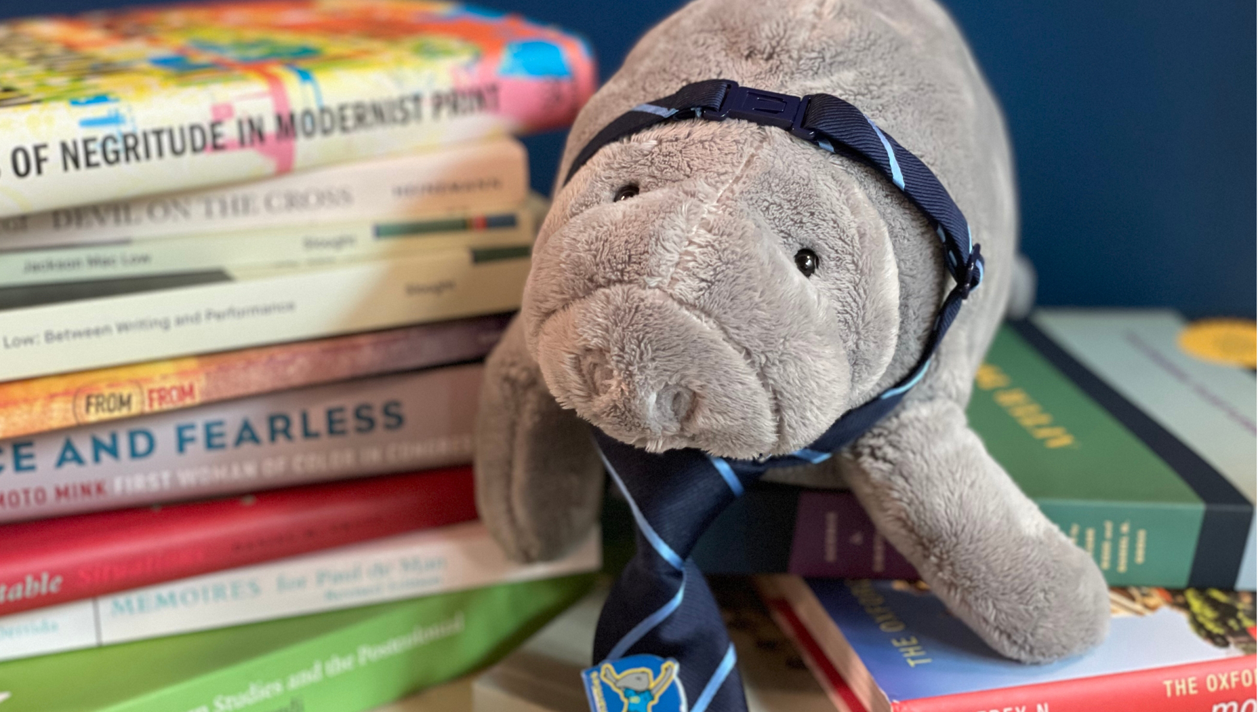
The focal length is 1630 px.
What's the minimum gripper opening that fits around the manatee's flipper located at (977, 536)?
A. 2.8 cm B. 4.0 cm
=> B.
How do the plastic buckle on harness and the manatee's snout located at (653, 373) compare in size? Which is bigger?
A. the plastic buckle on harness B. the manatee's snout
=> B.
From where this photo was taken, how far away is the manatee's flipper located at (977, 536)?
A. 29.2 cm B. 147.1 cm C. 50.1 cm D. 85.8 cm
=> C.
